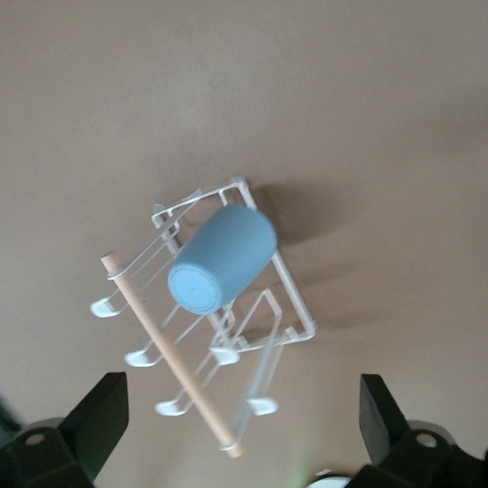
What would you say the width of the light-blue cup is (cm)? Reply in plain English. 6.7 centimetres or so.
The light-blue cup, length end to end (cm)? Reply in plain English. close to 11.9 centimetres
